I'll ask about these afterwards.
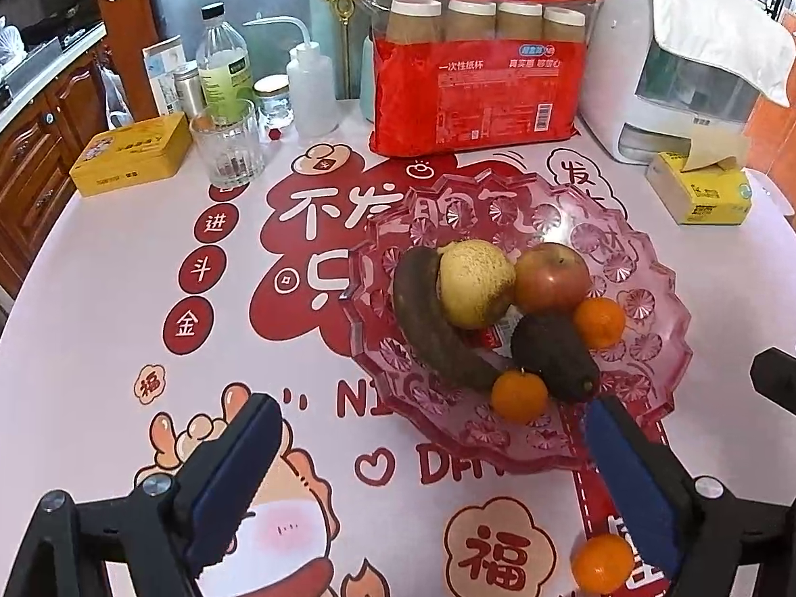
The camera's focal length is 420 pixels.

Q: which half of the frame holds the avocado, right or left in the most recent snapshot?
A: Right.
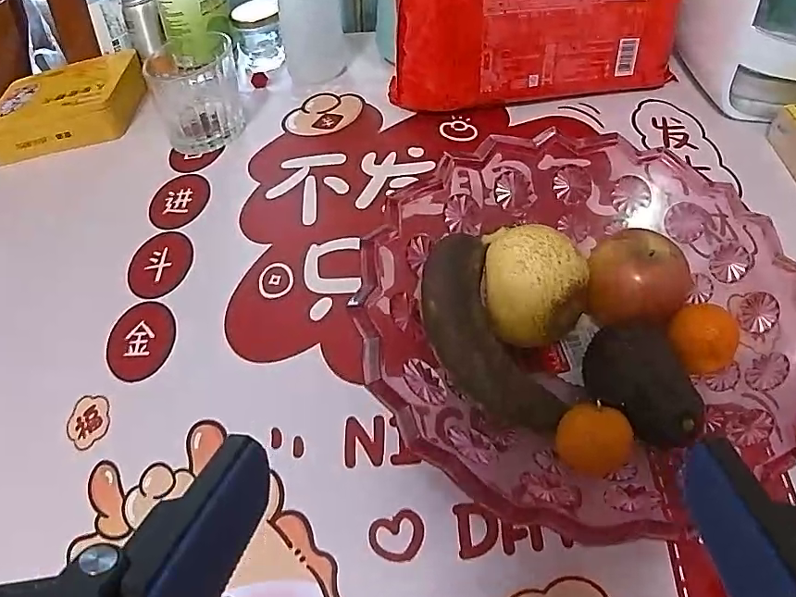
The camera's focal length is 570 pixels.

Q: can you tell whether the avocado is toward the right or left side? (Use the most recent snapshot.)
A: Right.
